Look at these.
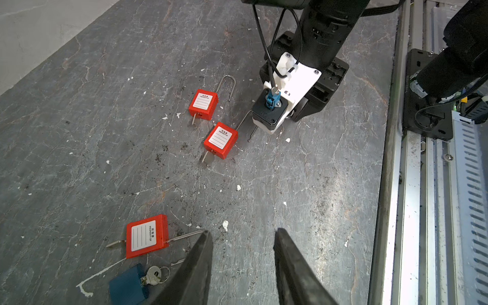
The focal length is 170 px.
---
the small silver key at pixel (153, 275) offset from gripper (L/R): left: 11 cm
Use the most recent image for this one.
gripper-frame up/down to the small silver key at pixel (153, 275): down: 14 cm
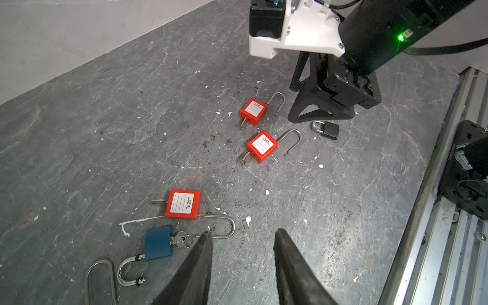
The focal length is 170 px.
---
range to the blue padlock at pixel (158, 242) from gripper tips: 20 cm
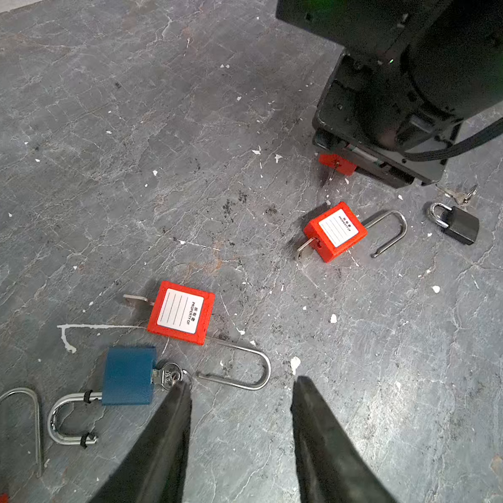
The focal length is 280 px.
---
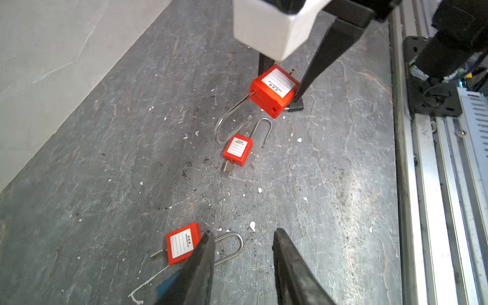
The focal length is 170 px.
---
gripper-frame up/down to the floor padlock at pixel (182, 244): down: 14 cm
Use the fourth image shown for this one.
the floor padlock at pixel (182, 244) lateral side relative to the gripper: left
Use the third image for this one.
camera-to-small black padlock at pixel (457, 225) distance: 29 cm
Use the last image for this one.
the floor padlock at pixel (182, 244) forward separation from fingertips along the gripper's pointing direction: 10 cm
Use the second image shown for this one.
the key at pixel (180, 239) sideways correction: left: 9 cm
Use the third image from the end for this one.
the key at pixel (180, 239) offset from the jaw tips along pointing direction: 10 cm
